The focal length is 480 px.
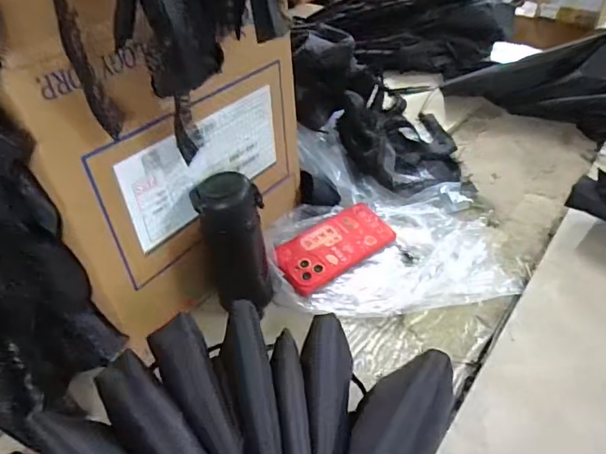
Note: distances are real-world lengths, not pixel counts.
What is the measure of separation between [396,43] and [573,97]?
37.9 centimetres

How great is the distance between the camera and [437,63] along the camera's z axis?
1024 mm

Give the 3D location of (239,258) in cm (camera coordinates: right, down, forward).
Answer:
(-6.9, 3.6, 53.1)

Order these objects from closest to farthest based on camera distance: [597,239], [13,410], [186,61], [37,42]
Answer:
1. [37,42]
2. [186,61]
3. [13,410]
4. [597,239]

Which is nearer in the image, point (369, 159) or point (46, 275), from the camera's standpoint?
point (46, 275)

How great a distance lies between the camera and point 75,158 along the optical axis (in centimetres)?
39.4

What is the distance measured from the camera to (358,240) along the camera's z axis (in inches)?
24.57

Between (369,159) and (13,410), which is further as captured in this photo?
(369,159)

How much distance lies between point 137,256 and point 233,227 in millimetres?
98

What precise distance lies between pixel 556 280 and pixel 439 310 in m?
0.145

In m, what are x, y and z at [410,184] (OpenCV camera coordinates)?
(0.162, -0.064, 0.709)

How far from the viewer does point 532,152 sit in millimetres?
801

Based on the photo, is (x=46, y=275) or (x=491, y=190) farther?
(x=491, y=190)

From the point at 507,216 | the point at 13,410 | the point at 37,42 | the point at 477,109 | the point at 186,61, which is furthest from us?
the point at 477,109

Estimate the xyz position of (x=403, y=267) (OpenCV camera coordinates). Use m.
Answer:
(0.128, 0.051, 0.594)

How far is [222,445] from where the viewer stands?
0.712 ft

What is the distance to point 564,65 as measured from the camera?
2.648ft

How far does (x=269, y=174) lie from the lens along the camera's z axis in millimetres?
609

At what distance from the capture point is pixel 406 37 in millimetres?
1015

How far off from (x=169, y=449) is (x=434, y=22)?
996 mm

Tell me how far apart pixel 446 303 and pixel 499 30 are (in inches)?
28.27

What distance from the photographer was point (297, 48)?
0.684 meters

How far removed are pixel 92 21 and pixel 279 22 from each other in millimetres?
148
